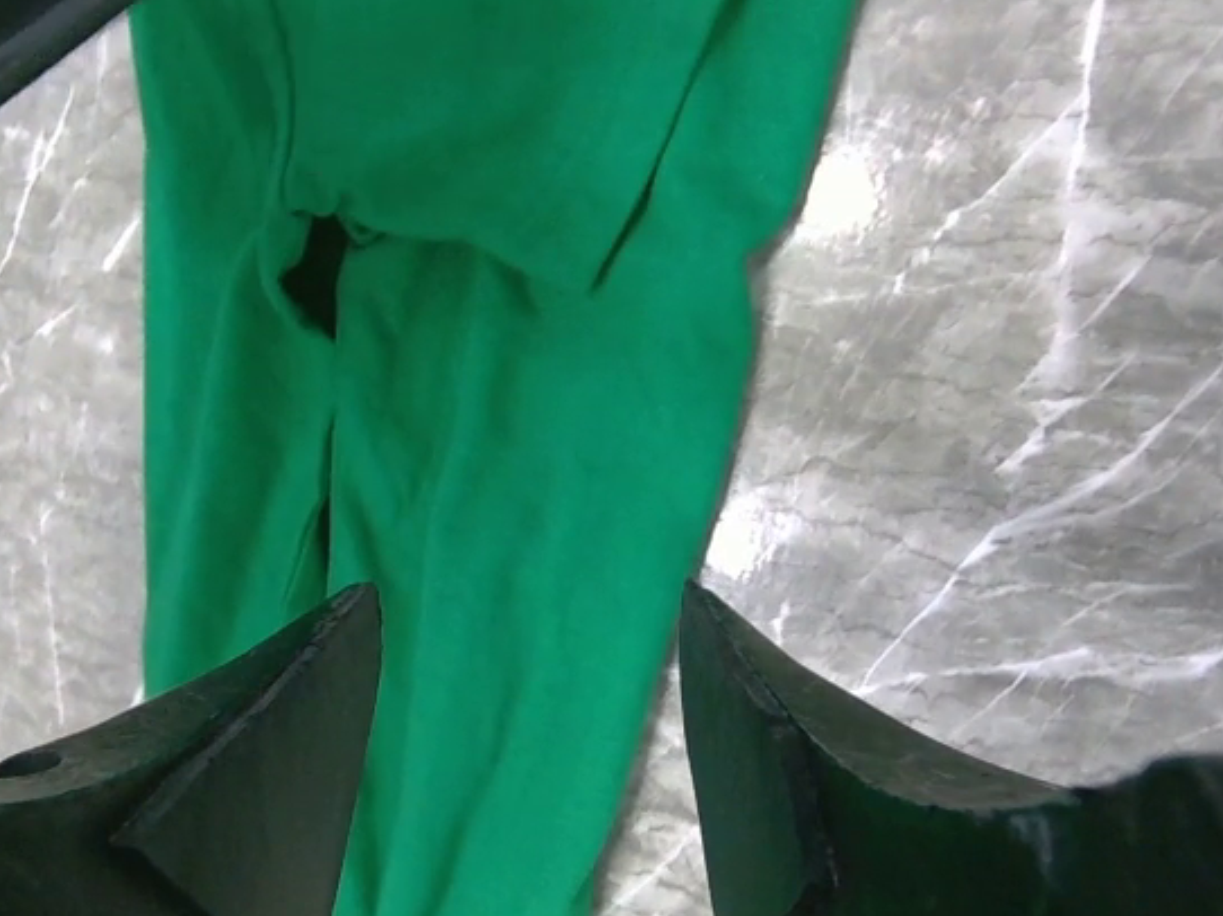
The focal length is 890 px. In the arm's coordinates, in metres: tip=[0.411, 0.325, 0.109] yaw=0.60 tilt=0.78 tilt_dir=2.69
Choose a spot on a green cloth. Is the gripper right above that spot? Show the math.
Green cloth: pixel (556, 145)
Where the gripper would land: (689, 502)
Error right in the image ≈ -0.034 m
Error up in the image ≈ 0.087 m
Image right, in the arm's axes = (cos(yaw), sin(yaw)) = (cos(0.60), sin(0.60)) = (0.825, 0.565)
Image up, in the arm's axes = (-sin(yaw), cos(yaw)) = (-0.565, 0.825)
Move = error right · image right + error up · image up = -0.034 · (0.825, 0.565) + 0.087 · (-0.565, 0.825) = (-0.077, 0.053) m
Goal = tip + move = (0.411, 0.325) + (-0.077, 0.053) = (0.334, 0.378) m
Length of the move = √((-0.077)² + 0.053²) = 0.093 m
Lined up (within 0.02 m)? 0.093 ≥ 0.02, so no
